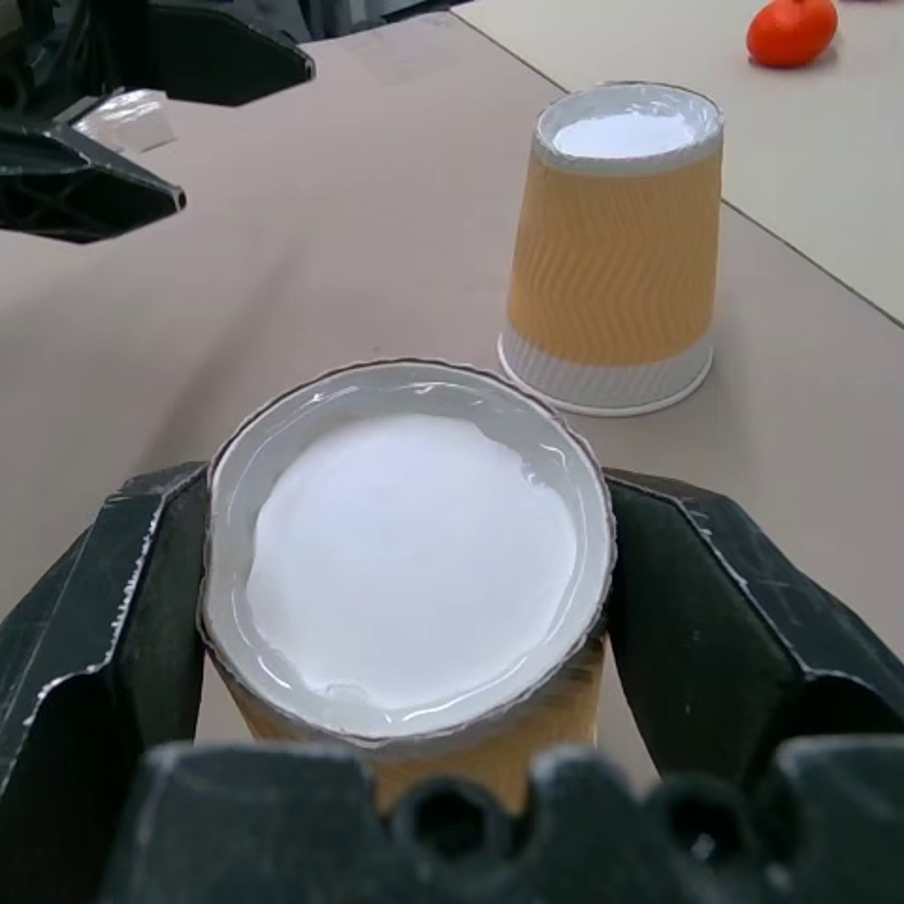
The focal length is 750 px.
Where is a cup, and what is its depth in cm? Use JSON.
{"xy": [411, 526], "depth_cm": 9.8}
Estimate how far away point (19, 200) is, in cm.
15.2
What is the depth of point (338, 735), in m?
0.080
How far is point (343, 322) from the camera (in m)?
0.319
